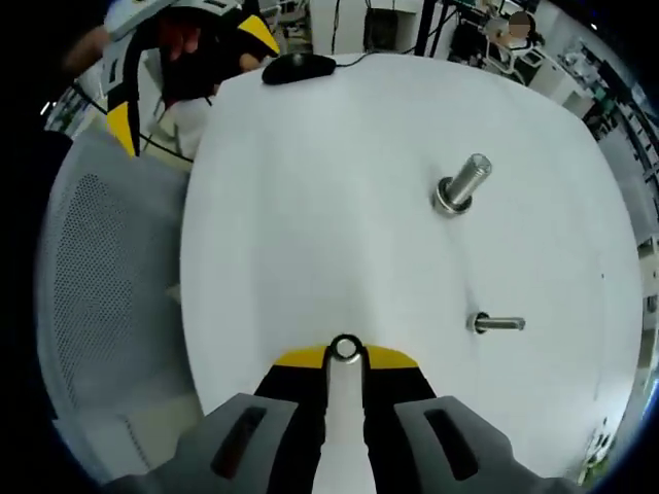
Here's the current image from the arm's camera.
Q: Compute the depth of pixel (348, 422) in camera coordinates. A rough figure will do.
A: 13 centimeters
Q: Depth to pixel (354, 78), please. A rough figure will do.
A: 24 centimeters
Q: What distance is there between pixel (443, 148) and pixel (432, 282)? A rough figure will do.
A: 15 centimeters
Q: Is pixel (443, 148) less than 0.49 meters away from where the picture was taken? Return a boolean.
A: true
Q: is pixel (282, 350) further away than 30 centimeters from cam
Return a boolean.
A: false
